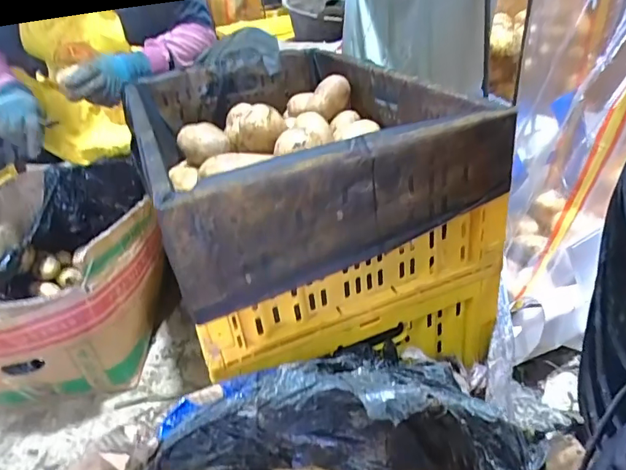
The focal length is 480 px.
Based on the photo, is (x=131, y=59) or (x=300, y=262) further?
(x=131, y=59)

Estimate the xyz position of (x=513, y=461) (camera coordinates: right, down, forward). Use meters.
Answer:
(0.177, 0.200, 0.420)

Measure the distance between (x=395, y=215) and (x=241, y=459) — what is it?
0.310 metres

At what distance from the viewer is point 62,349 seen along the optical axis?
0.761 m

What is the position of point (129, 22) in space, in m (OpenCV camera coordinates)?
(-0.431, -0.498, 1.120)

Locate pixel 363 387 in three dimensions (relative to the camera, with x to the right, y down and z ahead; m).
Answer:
(0.048, 0.144, 0.451)

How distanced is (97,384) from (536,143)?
0.925 meters

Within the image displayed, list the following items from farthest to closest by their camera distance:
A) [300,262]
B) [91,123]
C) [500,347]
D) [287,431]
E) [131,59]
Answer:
1. [91,123]
2. [131,59]
3. [500,347]
4. [300,262]
5. [287,431]

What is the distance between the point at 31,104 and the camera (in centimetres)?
90.3

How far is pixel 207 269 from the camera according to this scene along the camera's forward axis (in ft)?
1.547

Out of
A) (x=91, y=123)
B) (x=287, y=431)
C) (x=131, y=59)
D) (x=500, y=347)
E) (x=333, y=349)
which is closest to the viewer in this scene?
(x=287, y=431)

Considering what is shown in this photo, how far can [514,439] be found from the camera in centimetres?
41.7

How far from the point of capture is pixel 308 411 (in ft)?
1.519

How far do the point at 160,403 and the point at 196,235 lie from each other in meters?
0.479

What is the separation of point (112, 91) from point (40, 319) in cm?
51.9

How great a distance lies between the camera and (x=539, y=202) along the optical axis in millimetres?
917

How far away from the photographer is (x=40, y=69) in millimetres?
1204

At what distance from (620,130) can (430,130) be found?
322mm

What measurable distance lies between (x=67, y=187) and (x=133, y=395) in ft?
1.733

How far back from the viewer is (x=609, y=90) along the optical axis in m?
0.629

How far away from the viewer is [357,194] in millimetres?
498

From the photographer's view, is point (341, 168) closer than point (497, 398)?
Yes
